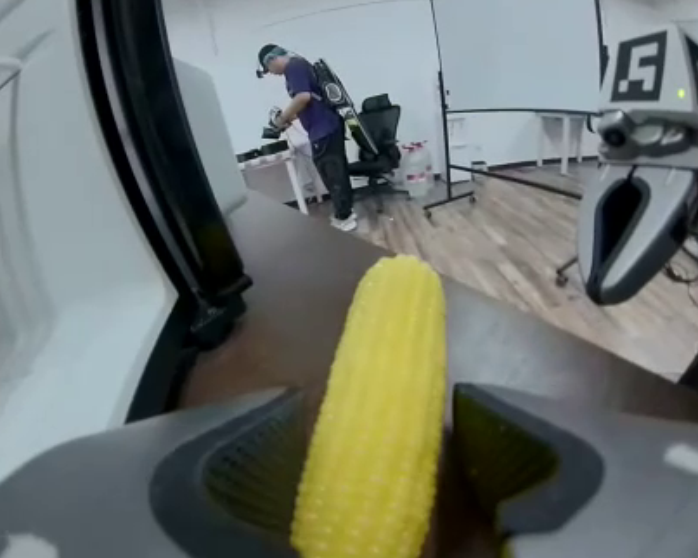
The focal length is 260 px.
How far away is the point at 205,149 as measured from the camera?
18.0 cm

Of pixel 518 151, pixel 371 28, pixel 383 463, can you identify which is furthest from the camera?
pixel 518 151

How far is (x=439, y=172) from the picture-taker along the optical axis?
118.90 inches

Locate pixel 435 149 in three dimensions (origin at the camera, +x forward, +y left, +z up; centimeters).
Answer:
(289.0, -105.8, 160.0)

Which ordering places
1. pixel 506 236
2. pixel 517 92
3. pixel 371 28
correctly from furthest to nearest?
pixel 371 28
pixel 506 236
pixel 517 92

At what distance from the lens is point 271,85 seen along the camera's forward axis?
99.41 inches

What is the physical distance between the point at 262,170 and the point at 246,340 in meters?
3.226

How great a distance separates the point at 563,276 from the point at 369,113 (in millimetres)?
2487

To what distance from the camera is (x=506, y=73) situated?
1158mm

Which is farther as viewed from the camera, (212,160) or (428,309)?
(212,160)

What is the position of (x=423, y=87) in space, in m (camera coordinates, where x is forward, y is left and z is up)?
(2.502, -0.833, 2.229)

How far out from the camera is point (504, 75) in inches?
46.17

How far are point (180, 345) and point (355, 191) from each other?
121.97 inches

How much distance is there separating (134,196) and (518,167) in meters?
3.736

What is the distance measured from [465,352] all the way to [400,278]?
0.199 ft

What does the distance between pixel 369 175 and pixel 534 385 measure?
112.64 inches

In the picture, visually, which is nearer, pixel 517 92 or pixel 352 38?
pixel 517 92

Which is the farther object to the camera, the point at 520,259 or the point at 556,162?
the point at 556,162

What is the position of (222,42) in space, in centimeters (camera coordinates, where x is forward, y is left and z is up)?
(221.6, 154.7, 268.3)

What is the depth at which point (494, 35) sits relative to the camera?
1065 millimetres

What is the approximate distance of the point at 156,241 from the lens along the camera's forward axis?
15.3cm

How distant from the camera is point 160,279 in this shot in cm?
15.7

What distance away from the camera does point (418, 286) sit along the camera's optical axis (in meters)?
0.132
